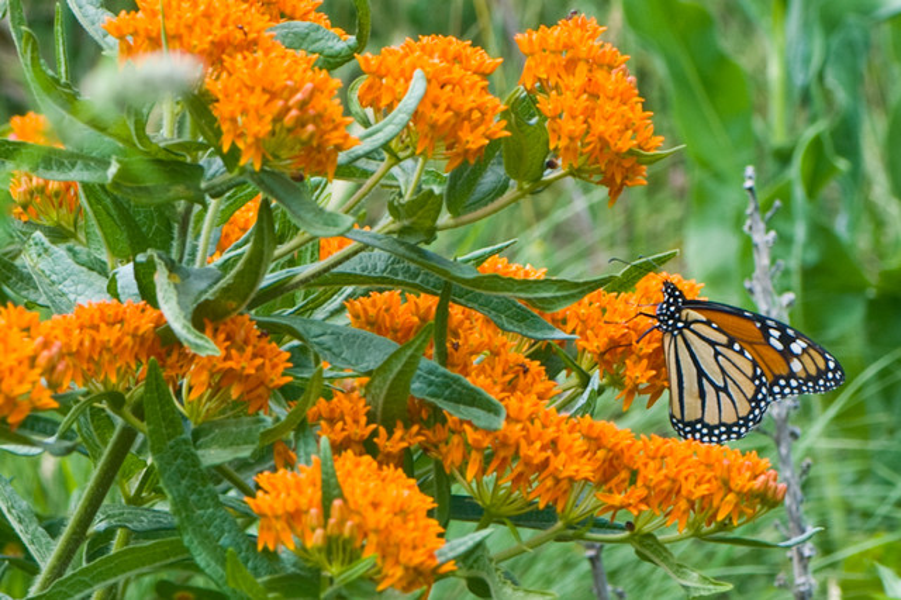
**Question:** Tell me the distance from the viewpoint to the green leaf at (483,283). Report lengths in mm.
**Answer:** Approximately 463 millimetres

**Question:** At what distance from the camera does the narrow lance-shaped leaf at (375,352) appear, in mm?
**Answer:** Approximately 472 millimetres

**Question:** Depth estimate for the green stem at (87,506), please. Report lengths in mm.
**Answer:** Approximately 469 millimetres

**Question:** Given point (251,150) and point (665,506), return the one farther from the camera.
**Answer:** Point (665,506)

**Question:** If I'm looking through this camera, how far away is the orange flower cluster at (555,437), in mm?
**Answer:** Approximately 476 millimetres

